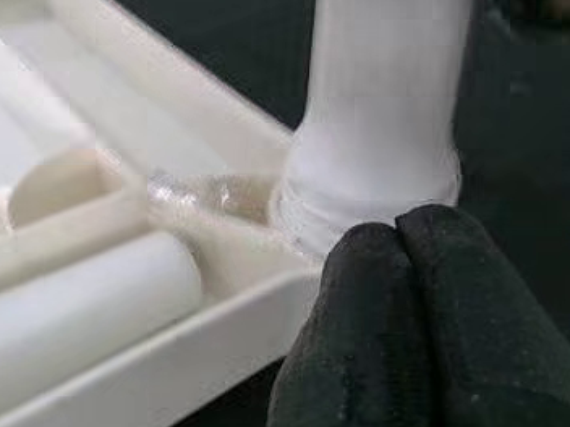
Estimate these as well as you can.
- I'd like the distance from the camera to the spot at (436, 350). Answer in a sentence.
- The depth is 0.066 m.
- What's the depth of the spot at (274, 345) in this frame? Tell me briefly.
- 0.196 m or so.
- i need the depth for the spot at (212, 144)
Tell me briefly.
- Around 0.289 m.
- need distance the spot at (562, 361) to the spot at (164, 376)
Tell me briefly.
- Best guess: 0.125 m.
- Tell which is farther away: the spot at (221, 109) or the spot at (352, 120). Answer in a sentence.
- The more distant is the spot at (221, 109).
- which is deeper the spot at (164, 376) or the spot at (562, 361)
Answer in a sentence.
- The farther one is the spot at (164, 376).
